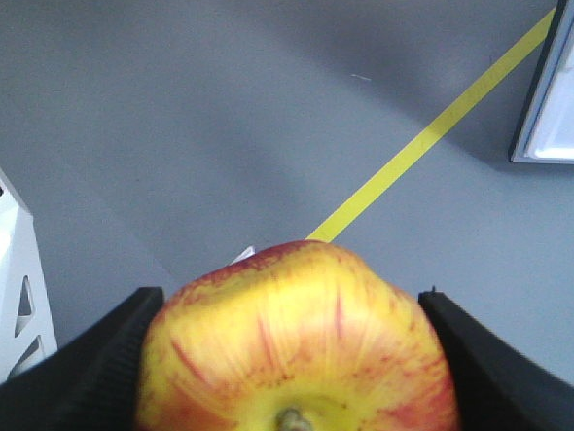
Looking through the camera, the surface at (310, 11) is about 1.67 metres away.
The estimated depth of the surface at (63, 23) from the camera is 1.88 metres.
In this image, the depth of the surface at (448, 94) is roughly 1.38 metres.
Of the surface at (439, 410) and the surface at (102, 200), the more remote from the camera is the surface at (102, 200).
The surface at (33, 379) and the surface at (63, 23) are 2.12 metres apart.
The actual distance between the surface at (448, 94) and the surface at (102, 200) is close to 1.03 metres.
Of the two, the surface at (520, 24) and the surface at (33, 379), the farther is the surface at (520, 24).
